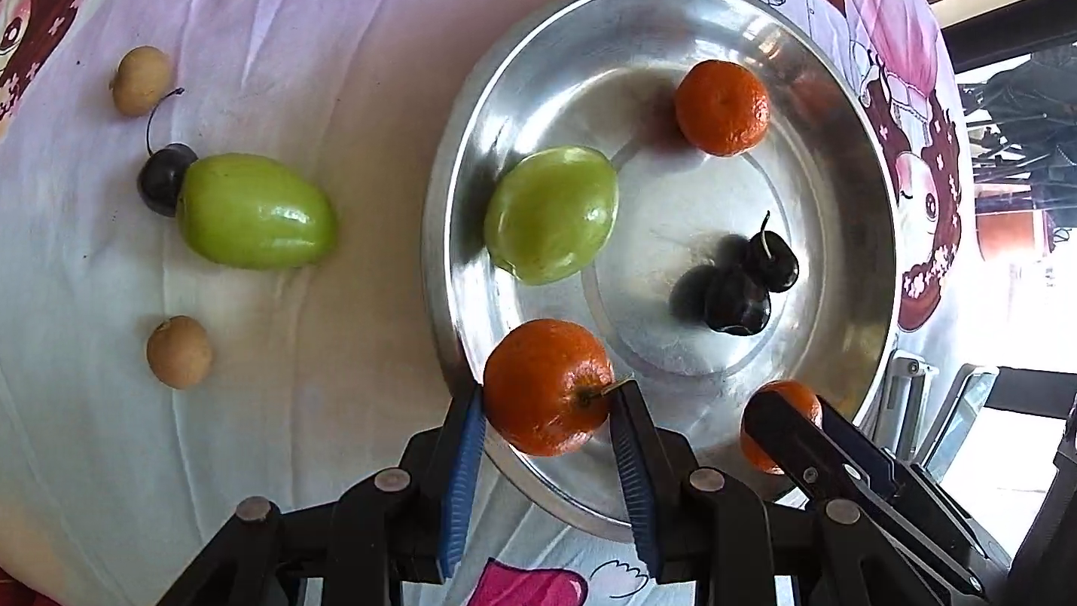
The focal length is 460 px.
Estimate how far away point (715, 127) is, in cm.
16.5
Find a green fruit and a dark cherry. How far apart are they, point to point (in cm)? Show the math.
Green fruit: pixel (551, 212), depth ≈ 13.9 cm
Dark cherry: pixel (735, 300), depth ≈ 17.4 cm
Difference across the image ≈ 8.0 cm
Depth difference = 17.4 - 13.9 = 3.5 cm
Distance = sqrt(difference across the image^2 + depth difference^2) = sqrt(8.0^2 + 3.5^2) = 8.7 cm
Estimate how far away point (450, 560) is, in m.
0.069
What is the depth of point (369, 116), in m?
0.152
